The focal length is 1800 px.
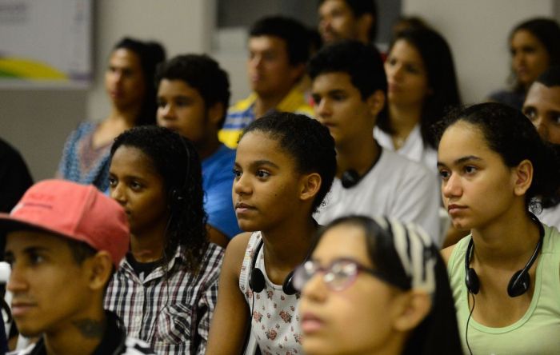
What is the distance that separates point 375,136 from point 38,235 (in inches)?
197

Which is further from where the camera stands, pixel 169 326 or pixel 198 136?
pixel 198 136

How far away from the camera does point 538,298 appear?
4.99 meters

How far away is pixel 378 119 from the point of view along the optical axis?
900 cm

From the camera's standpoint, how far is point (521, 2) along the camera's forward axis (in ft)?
32.2

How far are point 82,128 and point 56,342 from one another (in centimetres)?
550

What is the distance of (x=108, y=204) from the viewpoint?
4445 millimetres

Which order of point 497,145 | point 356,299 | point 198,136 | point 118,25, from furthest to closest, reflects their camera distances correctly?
point 118,25 > point 198,136 > point 497,145 > point 356,299

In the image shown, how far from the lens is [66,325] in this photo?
4367 mm

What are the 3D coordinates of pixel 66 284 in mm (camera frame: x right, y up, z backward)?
(-514, -257, -4314)

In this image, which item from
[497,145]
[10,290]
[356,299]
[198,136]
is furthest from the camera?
[198,136]

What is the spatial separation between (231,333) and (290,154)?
597mm

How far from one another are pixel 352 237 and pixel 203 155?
422 centimetres

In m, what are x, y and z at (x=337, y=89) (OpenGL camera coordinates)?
(0.25, 0.38, -7.78)

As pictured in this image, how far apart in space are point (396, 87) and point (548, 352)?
13.9 feet

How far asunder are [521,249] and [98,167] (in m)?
4.13

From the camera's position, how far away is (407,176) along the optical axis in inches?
292

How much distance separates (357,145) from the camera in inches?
295

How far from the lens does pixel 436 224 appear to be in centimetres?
741

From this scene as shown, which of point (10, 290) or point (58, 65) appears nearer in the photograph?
point (10, 290)

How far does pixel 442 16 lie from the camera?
10.2 meters

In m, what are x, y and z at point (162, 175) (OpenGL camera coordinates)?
(-0.41, 0.01, -6.17)

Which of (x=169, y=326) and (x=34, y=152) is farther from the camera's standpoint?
(x=34, y=152)
